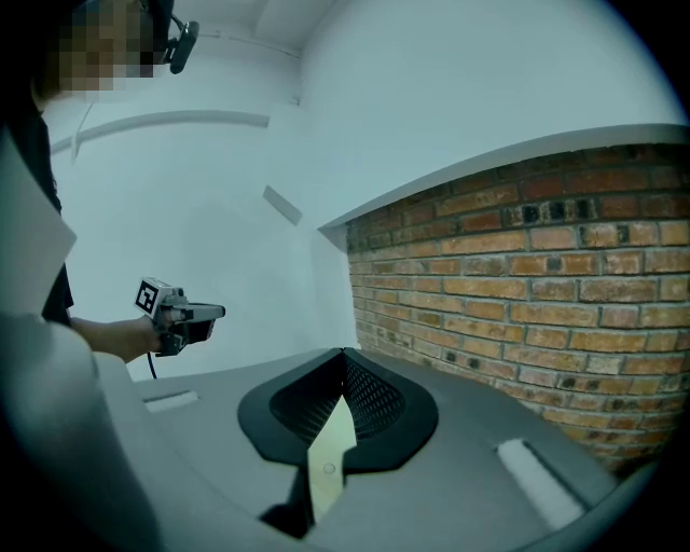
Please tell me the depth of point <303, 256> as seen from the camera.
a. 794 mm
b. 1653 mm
a. 794 mm
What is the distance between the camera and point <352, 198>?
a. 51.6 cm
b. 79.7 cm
a. 51.6 cm
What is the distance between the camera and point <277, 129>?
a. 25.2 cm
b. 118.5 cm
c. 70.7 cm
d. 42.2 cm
c. 70.7 cm
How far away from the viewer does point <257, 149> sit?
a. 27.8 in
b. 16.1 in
a. 27.8 in
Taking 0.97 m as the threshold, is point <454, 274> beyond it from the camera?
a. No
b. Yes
a. No
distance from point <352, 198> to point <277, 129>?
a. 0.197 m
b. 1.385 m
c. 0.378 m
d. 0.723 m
d. 0.723 m
